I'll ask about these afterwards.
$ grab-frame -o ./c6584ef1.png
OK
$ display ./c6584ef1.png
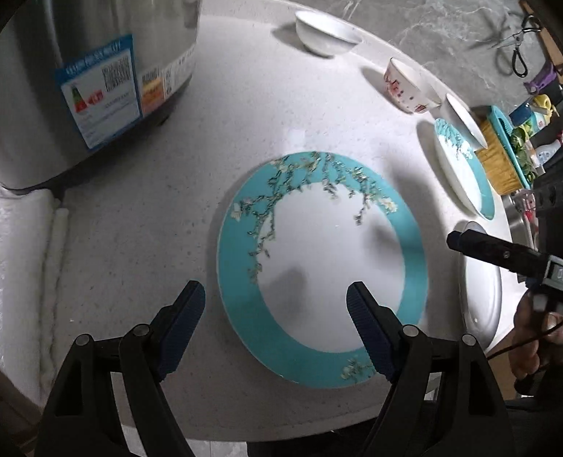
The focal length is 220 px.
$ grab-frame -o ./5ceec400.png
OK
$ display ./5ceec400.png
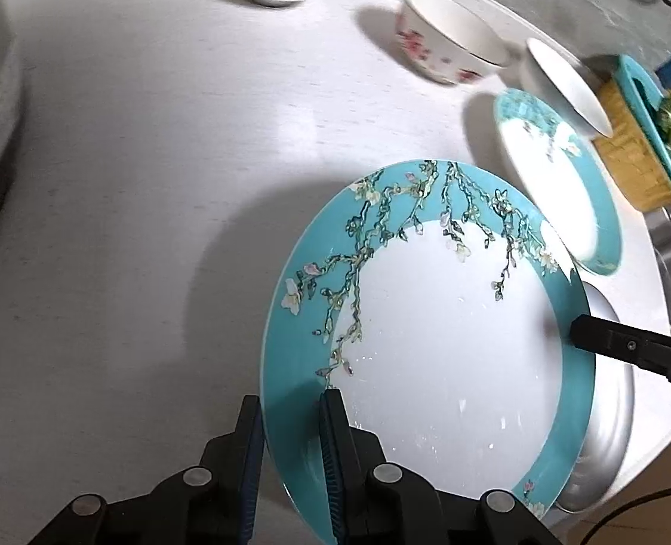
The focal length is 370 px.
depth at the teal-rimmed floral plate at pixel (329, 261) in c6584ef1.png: 0.202 metres
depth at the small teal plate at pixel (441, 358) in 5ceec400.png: 0.165 metres
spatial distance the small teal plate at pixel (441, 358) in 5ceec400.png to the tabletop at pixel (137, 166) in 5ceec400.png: 0.214 metres
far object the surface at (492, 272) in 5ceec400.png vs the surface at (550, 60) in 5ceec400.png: The surface at (550, 60) in 5ceec400.png
